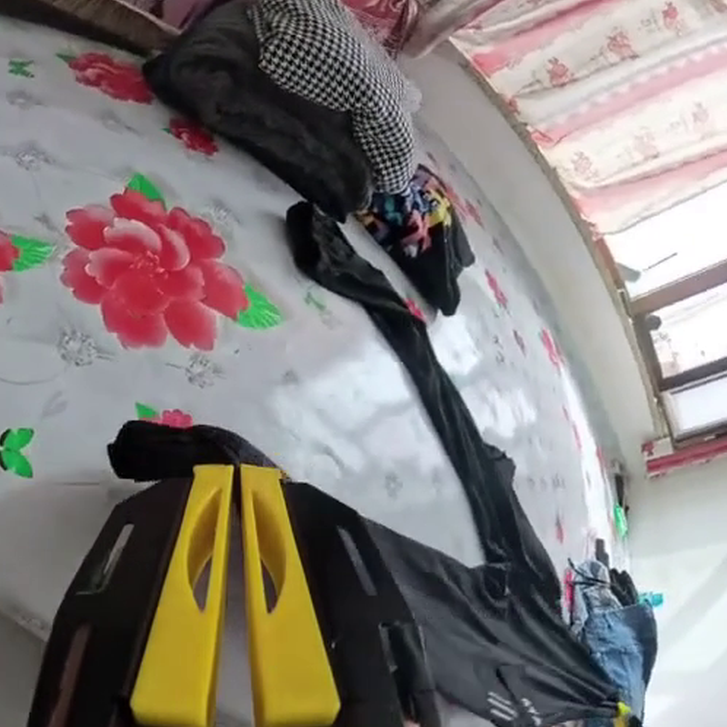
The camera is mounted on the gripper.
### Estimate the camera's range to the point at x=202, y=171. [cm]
roughly 53.6 centimeters

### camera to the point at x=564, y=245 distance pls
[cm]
roughly 202.9 centimeters

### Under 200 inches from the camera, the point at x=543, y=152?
yep

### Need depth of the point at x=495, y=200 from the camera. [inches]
roughly 79.1 inches

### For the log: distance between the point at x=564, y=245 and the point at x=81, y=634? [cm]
roughly 235.5 centimeters

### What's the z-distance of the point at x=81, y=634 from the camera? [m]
roughly 0.050 meters

